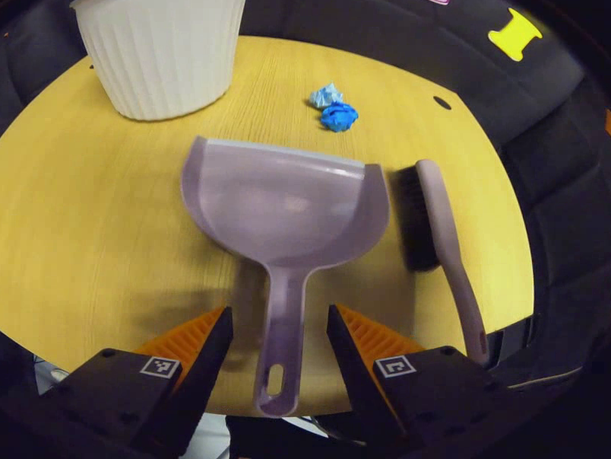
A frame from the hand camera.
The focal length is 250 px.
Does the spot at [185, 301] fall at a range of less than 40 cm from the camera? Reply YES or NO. YES
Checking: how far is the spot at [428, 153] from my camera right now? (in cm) Approx. 37.2 cm
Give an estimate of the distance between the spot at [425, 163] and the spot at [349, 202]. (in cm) Approx. 11.3 cm
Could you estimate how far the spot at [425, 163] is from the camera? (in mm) Approx. 258 mm
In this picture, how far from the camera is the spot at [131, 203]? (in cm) Approx. 21.4 cm
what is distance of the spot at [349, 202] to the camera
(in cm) Approx. 26.8 cm
